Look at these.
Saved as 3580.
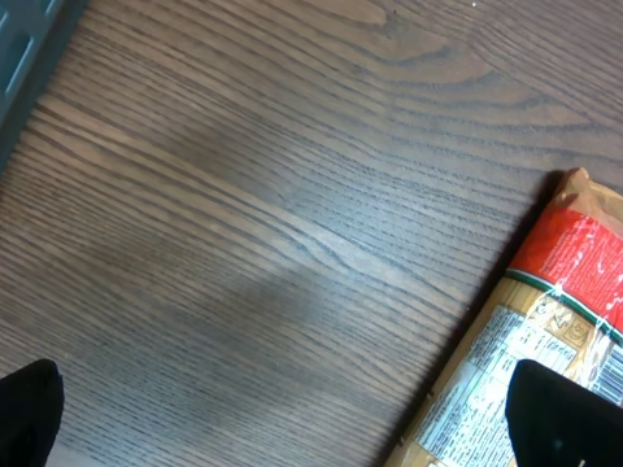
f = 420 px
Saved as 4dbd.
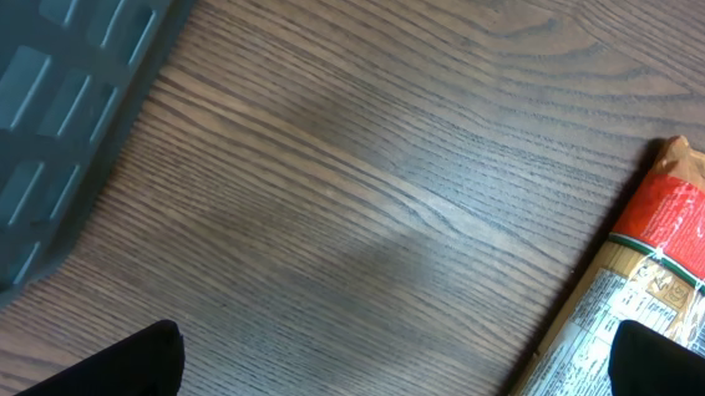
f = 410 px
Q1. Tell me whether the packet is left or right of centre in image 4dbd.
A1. right

